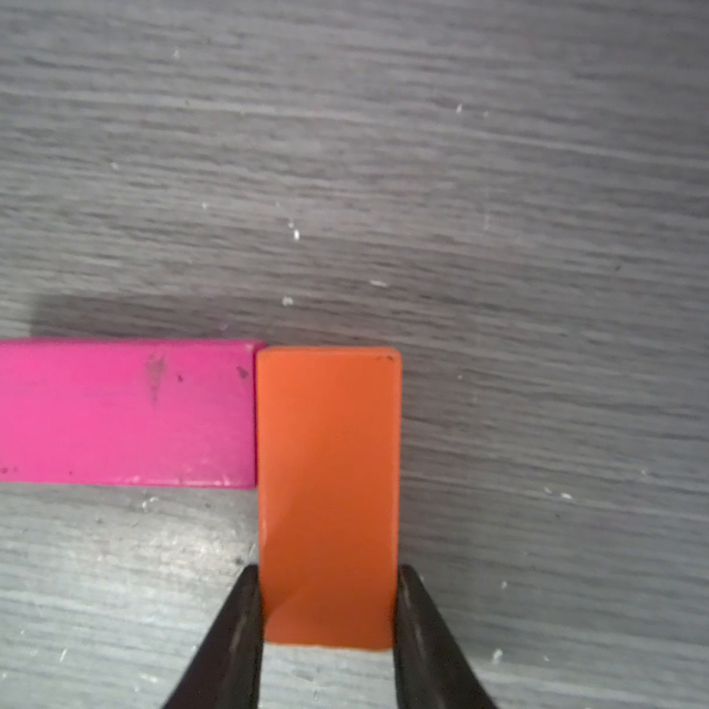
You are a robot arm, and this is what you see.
The sideways correction needed to align the end effector with the orange block at x=328, y=392 is 0.2 cm to the left.
In the gripper's forward direction, the gap from the tips to the magenta block at x=96, y=412 measures 0.6 cm.
The TCP must translate sideways to align with the magenta block at x=96, y=412, by 5.0 cm to the left.
Seen from the wrist camera, the magenta block at x=96, y=412 sits off the gripper axis vertically, at 4.2 cm up.
